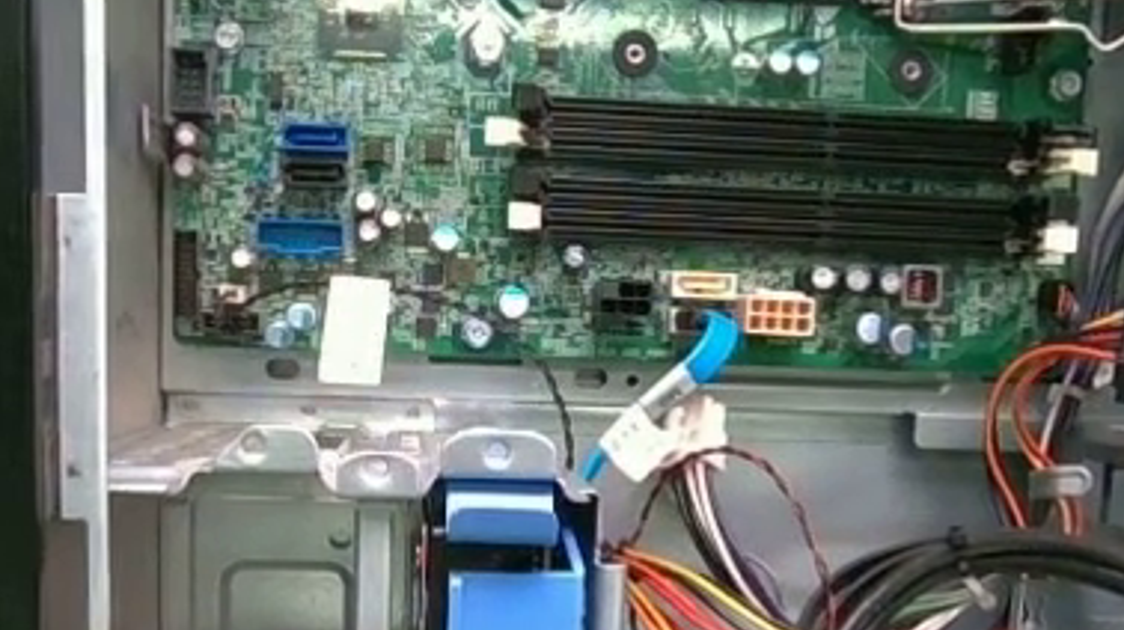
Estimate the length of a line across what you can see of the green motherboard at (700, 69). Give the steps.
Physical span ~ 24.2 cm
Opposite edges: (173, 69), (1083, 69)
Apparent span = 1083 - 173 = 910 px
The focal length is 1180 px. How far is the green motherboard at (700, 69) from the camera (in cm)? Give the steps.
Depth = focal length * physical span / apparent span = 1180 * 24.2 / 910 = 31.4 cm
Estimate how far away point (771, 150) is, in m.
0.309
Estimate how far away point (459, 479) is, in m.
0.177
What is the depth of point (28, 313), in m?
0.154
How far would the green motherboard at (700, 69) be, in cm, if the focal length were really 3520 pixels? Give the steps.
Depth = focal length * physical span / apparent span = 3520 * 24.2 / 910 = 93.6 cm
